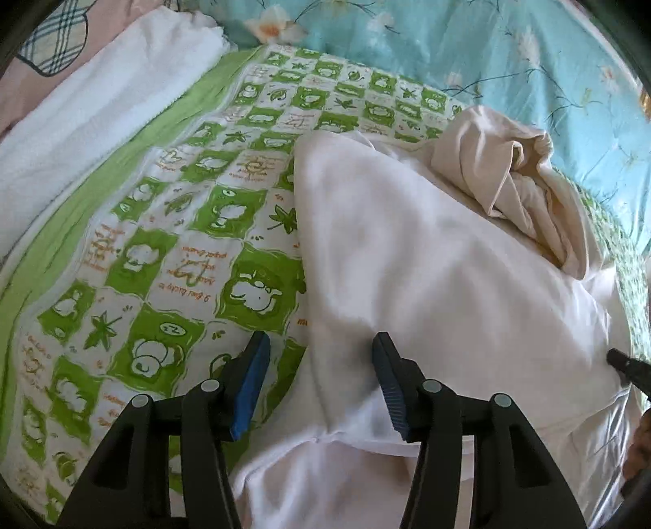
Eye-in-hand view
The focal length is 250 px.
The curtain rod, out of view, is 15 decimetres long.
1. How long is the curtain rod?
15 decimetres
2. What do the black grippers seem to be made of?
Hard plastic
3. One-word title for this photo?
Folding
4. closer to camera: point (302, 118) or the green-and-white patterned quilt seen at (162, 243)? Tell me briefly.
Closer: the green-and-white patterned quilt seen at (162, 243)
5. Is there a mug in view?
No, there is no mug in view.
